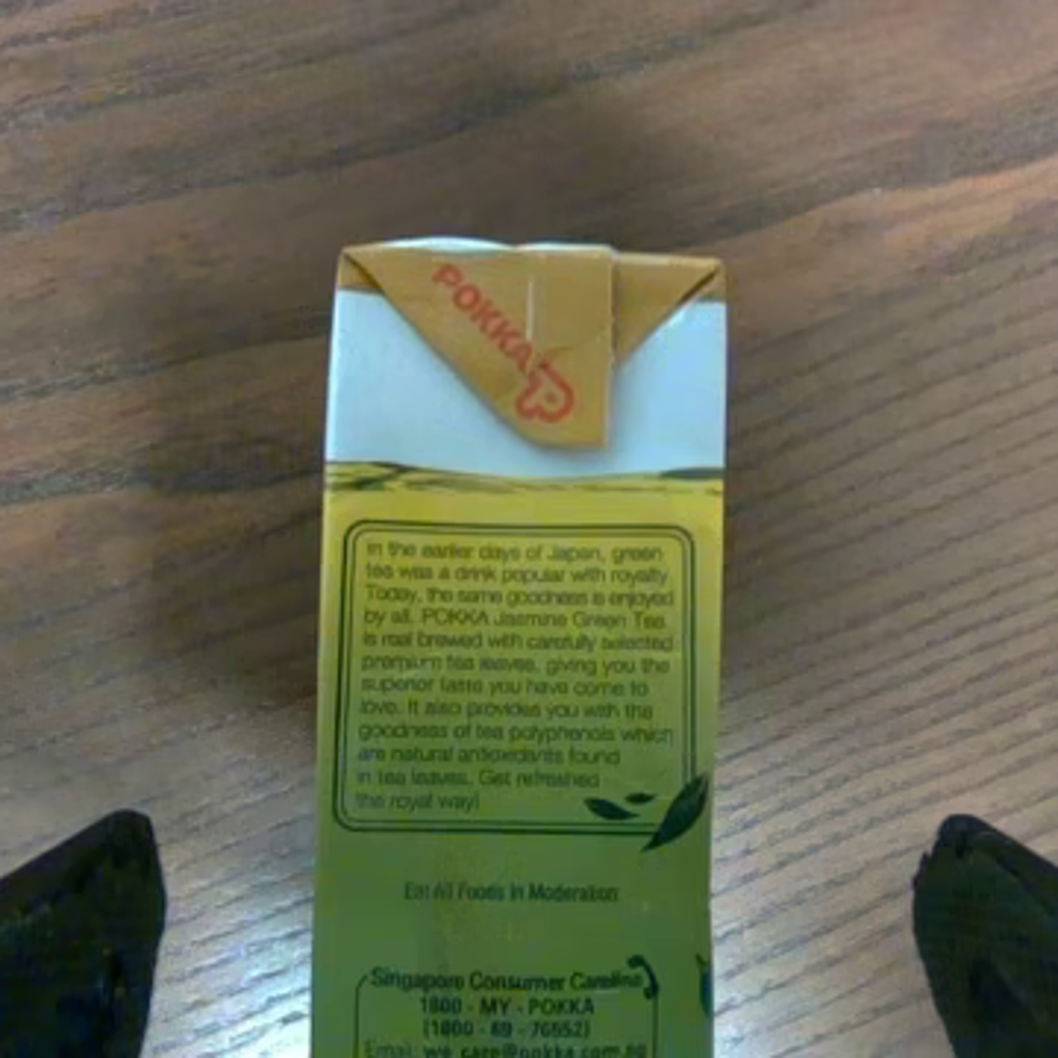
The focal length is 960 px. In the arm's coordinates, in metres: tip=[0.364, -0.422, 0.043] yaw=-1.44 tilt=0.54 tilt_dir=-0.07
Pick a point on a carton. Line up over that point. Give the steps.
Carton: at (530, 357)
Spot straight below the gripper: (524, 868)
Gap right in the picture ≈ -0.001 m
Gap up in the picture ≈ 0.049 m
Picture right, in the arm's axes = (cos(yaw), sin(yaw)) = (cos(-1.44), sin(-1.44)) = (0.130, -0.991)
Picture up, in the arm's axes = (-sin(yaw), cos(yaw)) = (0.991, 0.130)
Move = gap right · picture right + gap up · picture up = -0.001 · (0.130, -0.991) + 0.049 · (0.991, 0.130) = (0.048, 0.007) m
New position = tip + move = (0.364, -0.422) + (0.048, 0.007) = (0.412, -0.415) m
Length of the move = √(0.048² + 0.007²) = 0.049 m
Lined up to begin with (within 0.02 m)? 0.049 ≥ 0.02, so no
